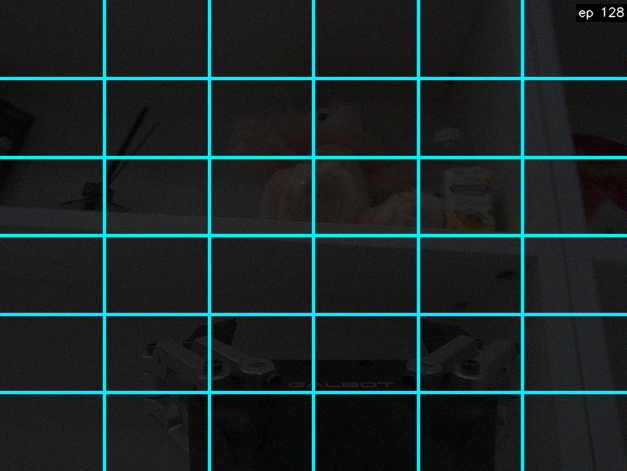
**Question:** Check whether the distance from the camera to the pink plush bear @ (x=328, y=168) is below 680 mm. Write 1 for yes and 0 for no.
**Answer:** 1

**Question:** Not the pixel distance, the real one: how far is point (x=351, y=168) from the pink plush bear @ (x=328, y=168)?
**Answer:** 130 mm

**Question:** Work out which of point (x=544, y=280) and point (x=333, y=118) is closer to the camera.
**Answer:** point (x=544, y=280)

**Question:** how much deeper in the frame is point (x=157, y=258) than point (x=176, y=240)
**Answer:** 58 mm

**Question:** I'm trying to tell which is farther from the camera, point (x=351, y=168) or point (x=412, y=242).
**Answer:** point (x=351, y=168)

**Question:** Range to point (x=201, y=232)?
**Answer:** 303 mm

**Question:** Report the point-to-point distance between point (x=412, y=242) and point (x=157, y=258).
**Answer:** 245 mm

